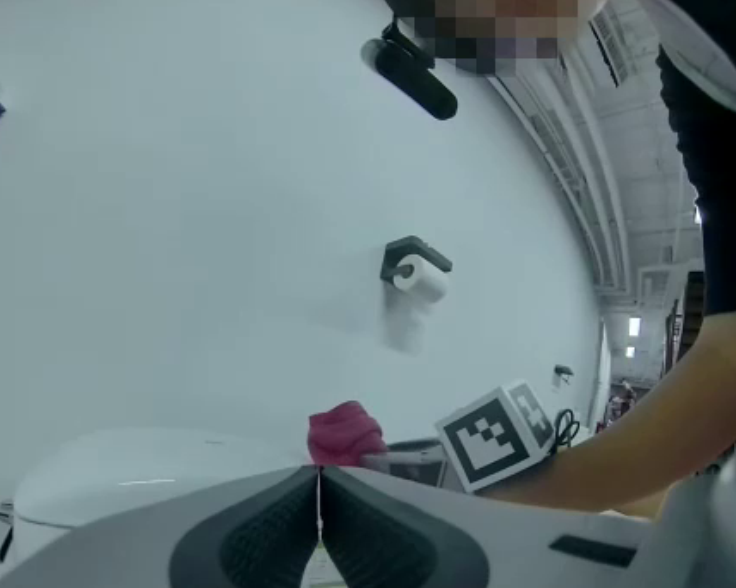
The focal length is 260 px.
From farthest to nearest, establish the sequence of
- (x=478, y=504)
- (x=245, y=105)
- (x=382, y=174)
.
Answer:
(x=382, y=174)
(x=245, y=105)
(x=478, y=504)

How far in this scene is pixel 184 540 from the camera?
0.035m

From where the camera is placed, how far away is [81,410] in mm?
241

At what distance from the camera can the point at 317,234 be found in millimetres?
570

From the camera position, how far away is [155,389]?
0.331m

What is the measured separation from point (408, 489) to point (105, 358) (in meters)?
0.489

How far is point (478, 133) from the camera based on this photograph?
3.845 feet

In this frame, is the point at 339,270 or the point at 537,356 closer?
the point at 339,270

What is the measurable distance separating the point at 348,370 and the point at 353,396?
0.216 feet

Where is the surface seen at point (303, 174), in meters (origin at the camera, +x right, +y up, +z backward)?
(-0.137, 0.275, -0.566)

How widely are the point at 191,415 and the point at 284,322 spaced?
255 mm

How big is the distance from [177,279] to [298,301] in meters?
0.238

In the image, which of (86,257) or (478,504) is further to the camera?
(86,257)

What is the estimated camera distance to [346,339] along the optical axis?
1.928ft

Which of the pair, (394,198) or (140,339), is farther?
(394,198)

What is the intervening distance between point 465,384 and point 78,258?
3.576 ft

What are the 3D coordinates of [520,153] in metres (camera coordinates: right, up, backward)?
(0.968, 0.889, -1.521)

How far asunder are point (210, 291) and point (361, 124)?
616 mm

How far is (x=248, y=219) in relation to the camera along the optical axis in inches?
18.75

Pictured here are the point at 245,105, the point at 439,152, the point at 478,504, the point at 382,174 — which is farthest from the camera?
the point at 439,152

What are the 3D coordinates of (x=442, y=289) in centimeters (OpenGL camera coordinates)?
(17.9, 1.2, -63.2)

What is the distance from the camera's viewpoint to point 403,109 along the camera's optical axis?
83.1 centimetres

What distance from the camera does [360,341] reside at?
610 mm
